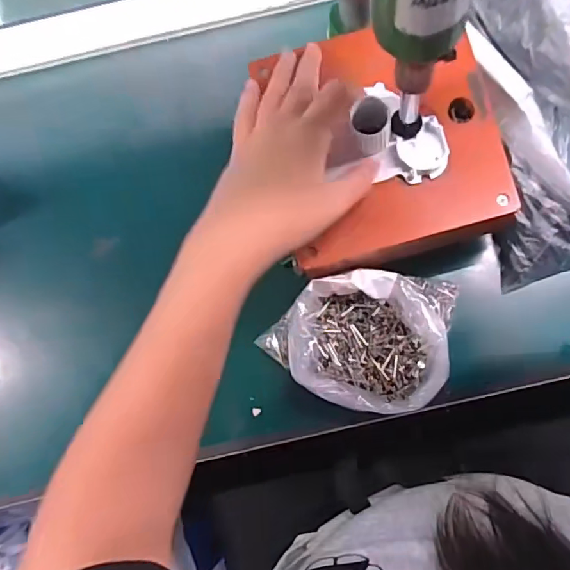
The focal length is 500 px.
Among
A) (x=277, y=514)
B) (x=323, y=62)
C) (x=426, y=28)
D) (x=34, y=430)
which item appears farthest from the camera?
(x=277, y=514)

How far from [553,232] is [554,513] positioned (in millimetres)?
199

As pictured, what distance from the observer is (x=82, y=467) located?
288 millimetres

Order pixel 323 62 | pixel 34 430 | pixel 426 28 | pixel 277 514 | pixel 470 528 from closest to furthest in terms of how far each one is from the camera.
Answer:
pixel 426 28 → pixel 470 528 → pixel 323 62 → pixel 34 430 → pixel 277 514

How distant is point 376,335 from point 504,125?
17.7 centimetres

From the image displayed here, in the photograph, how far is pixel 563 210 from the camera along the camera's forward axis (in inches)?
13.37

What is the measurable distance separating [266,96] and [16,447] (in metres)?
0.335

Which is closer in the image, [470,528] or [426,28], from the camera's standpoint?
[426,28]

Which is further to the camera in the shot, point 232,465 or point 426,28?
point 232,465

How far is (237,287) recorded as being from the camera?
29.6 centimetres

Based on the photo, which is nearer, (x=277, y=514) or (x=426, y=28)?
(x=426, y=28)

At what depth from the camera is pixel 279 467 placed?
1.631 ft

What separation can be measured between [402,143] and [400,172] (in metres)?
0.019

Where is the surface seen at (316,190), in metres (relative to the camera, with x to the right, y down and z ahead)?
(0.021, -0.053, 0.296)

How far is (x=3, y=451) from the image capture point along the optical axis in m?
0.422

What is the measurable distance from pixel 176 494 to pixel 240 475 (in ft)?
0.678

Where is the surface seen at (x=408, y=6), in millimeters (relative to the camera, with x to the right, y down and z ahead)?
(52, -111, 206)

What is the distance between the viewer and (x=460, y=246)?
39.9 centimetres

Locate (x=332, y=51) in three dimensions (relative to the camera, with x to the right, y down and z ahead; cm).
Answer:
(3.6, -15.5, 35.3)

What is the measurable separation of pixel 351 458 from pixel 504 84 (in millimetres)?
336

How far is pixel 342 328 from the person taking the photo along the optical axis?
0.366 m

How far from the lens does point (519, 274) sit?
355 millimetres

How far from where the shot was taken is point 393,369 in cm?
35.3
